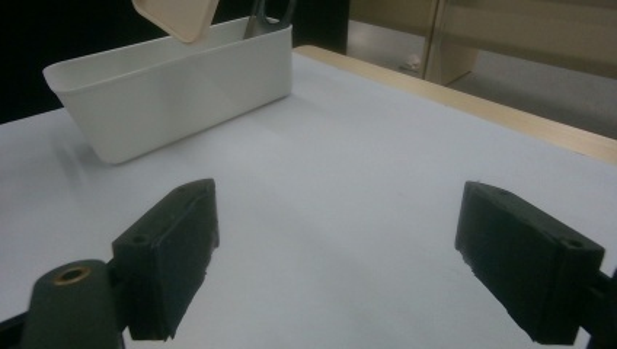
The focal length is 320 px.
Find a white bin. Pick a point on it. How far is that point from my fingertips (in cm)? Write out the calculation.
Where the fingertips would meet: pixel (333, 192), depth ≈ 11.2 cm
White bin: pixel (144, 92), depth ≈ 32.5 cm
Ahead = object depth − fingertip depth = 32.5 − 11.2 = 21.3 cm
Right of the fingertips ≈ -17.7 cm
Down from the fingertips ≈ -9.1 cm
Distance = √(ahead² + right² + down²) = √(21.3² + (-17.7)² + (-9.1)²) = 29.2 cm
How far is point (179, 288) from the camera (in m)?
0.07
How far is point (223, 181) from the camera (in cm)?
32.2
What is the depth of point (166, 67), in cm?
32.7
